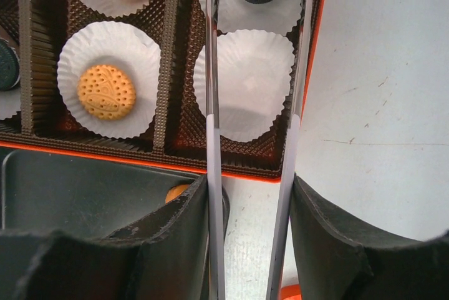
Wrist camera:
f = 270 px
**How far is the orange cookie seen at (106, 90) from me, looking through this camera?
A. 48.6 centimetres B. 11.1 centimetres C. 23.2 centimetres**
C

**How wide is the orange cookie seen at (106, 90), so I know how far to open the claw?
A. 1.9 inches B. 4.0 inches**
A

